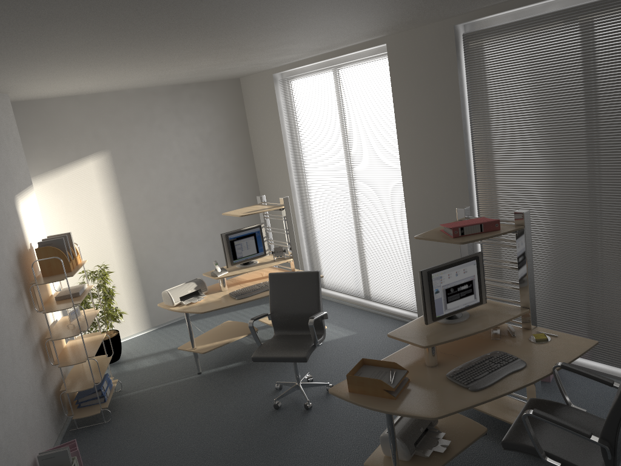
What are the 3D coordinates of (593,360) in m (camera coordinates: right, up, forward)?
(2.32, -1.04, 4.40)

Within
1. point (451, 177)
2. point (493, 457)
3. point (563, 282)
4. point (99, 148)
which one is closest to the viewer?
point (493, 457)

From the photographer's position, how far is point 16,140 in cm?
501

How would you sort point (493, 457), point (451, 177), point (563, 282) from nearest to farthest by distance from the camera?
1. point (493, 457)
2. point (563, 282)
3. point (451, 177)

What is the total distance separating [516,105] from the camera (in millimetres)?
4362

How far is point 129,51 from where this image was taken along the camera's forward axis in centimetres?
367

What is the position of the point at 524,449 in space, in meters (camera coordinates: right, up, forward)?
(1.13, -1.14, 2.84)

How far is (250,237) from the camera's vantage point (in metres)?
5.82

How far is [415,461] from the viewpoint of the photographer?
3247mm

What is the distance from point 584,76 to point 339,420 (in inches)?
125

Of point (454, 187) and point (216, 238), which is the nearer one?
point (454, 187)

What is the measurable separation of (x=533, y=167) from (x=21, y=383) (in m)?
4.38

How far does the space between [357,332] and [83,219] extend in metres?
3.43

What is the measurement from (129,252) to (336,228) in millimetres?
2590

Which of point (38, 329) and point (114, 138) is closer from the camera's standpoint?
point (38, 329)

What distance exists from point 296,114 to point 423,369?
432 centimetres

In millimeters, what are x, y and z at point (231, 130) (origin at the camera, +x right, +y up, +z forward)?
(-1086, 1411, 7382)

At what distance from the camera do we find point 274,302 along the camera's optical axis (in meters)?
4.84

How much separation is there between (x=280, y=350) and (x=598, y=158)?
2.85 meters

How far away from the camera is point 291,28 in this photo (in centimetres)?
377

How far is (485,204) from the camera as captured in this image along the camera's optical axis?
485 cm

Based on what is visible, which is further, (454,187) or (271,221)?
(271,221)

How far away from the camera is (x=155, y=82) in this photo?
19.9 feet
